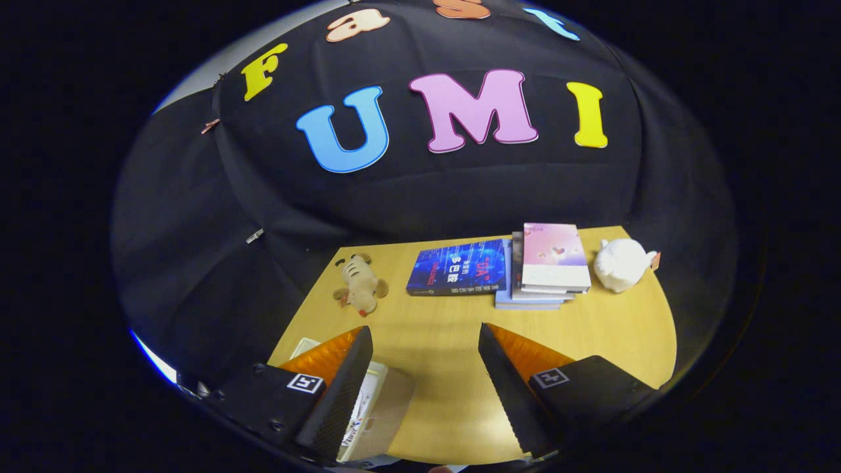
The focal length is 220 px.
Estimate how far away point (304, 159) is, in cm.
69.2
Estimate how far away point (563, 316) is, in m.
0.399
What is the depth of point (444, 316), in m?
0.503
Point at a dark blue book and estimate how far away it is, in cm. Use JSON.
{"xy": [458, 269], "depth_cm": 55.7}
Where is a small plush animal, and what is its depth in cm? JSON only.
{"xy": [360, 286], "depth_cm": 59.3}
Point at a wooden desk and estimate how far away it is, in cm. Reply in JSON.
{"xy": [453, 401], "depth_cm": 31.1}
